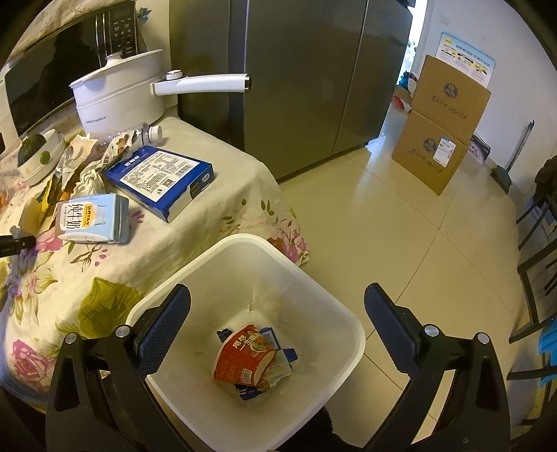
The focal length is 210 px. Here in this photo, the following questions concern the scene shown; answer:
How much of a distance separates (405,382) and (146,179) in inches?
26.41

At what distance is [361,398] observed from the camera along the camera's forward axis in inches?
13.50

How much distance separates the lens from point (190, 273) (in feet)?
0.799

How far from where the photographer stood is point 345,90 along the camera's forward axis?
57.4cm

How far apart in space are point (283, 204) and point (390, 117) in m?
1.600

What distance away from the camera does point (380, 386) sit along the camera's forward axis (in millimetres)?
358

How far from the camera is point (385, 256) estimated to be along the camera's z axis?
0.587 metres

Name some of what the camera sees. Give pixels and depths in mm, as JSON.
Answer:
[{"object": "blue box", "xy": [160, 177], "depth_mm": 231}, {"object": "white bin", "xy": [296, 307], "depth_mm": 299}, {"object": "red noodle cup", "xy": [244, 355], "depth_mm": 335}]

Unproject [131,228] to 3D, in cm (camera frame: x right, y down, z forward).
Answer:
(-17.4, 0.1, 21.1)

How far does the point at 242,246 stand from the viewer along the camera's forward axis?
279mm

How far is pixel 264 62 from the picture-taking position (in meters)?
0.351

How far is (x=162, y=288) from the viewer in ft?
0.722

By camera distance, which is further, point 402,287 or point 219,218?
point 402,287

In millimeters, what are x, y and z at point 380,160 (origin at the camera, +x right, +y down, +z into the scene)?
(492, -322, 920)

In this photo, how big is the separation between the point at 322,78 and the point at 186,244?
1.803 ft

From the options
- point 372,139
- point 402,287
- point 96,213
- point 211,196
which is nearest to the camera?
point 96,213

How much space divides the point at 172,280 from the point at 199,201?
0.101 meters

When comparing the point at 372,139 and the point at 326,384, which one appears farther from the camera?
the point at 372,139
